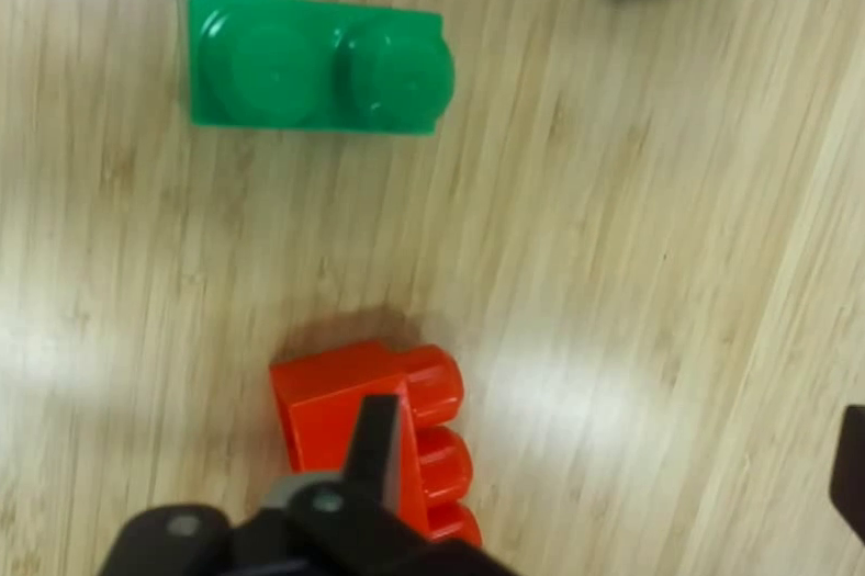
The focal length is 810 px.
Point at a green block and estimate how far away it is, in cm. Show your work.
Pixel: (322, 63)
Endpoints: (188, 56), (454, 69)
Apparent span = √((454 − 188)² + (69 − 56)²) = 266 px
Physical span ≈ 6.1 cm
Depth = focal length × physical span / apparent span = 810 × 6.1 / 266 = 18.6 cm
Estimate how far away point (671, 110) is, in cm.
28.5
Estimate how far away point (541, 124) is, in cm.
26.7
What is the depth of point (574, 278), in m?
0.29
